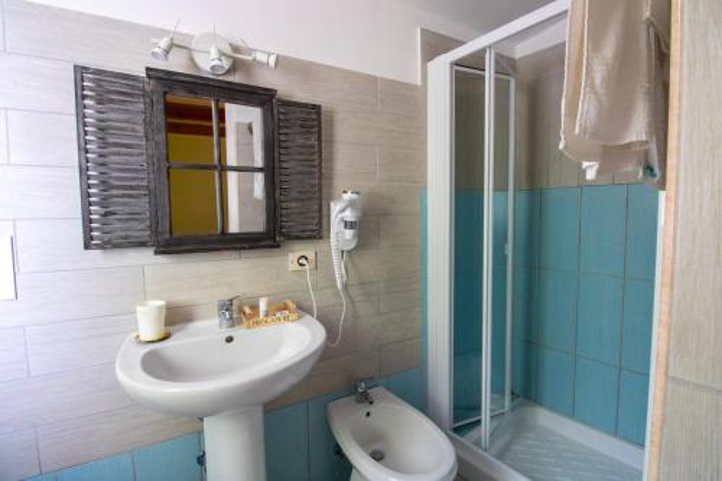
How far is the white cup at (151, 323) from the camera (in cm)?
106.2
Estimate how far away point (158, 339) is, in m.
1.09
